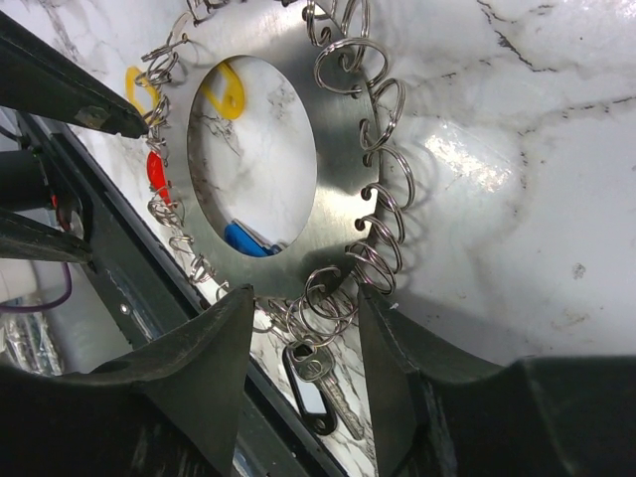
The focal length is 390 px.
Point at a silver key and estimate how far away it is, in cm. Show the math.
Pixel: (314, 368)
Edge pixels: (309, 354), (355, 438)
Span in pixels = √((355 - 309)² + (438 - 354)²) = 96 px
Real span ≈ 4.4 cm
Depth = focal length · real span / span in pixels = 390 · 4.4 / 96 = 17.9 cm
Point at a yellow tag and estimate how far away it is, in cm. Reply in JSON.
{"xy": [231, 106], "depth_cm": 18.1}
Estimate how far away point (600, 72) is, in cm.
8.7
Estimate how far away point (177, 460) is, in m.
0.071
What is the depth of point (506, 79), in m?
0.100
